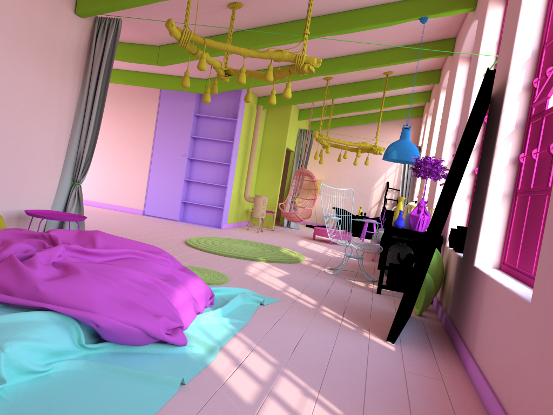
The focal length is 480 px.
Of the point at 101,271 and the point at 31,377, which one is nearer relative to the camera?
the point at 31,377

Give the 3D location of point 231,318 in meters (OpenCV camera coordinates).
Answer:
(-0.35, 0.82, 3.72)

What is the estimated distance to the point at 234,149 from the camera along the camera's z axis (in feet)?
33.2

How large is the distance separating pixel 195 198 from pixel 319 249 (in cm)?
308

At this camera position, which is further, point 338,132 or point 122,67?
point 338,132

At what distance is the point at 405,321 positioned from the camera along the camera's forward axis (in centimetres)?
434

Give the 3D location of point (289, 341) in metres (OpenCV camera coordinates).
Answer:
(0.10, 0.93, 3.45)

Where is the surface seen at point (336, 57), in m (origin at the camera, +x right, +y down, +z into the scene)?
(1.10, -2.85, 8.76)

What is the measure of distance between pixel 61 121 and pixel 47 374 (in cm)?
386

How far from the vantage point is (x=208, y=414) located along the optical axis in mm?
2215

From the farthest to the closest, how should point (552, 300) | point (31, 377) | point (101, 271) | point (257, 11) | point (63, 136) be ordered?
point (257, 11) → point (63, 136) → point (101, 271) → point (31, 377) → point (552, 300)

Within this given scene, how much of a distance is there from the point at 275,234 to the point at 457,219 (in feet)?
19.0

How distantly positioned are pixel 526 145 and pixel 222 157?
24.2 feet

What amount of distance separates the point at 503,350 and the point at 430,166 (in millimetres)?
3271

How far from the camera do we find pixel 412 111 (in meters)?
14.4

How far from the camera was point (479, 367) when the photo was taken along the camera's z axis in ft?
10.4

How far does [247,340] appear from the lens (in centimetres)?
335

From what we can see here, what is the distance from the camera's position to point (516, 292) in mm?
2746

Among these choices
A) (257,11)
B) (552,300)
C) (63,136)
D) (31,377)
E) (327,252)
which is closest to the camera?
(552,300)

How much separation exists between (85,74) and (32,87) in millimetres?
872

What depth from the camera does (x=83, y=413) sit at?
2.06 m

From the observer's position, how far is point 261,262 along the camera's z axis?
6746 mm

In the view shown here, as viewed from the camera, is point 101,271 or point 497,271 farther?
point 497,271
